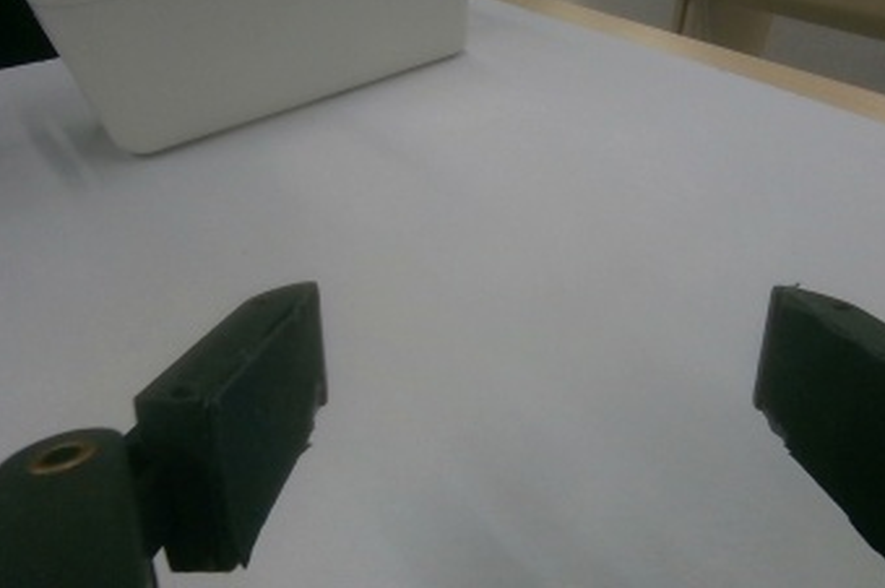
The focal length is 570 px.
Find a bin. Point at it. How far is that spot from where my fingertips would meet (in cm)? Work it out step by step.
Where the fingertips would meet: at (533, 308), depth ~ 11.2 cm
Bin: at (238, 42), depth ~ 33.7 cm
Forward = object depth - fingertip depth = 33.7 - 11.2 = 22.5 cm
Right of the fingertips ~ -15.9 cm
Down from the fingertips ~ -14.6 cm
Total distance = sqrt(forward**2 + right**2 + down**2) = sqrt(22.5**2 + (-15.9)**2 + (-14.6)**2) = 31.2 cm
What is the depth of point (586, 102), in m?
0.386
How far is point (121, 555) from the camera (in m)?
0.046
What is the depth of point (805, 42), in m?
2.059
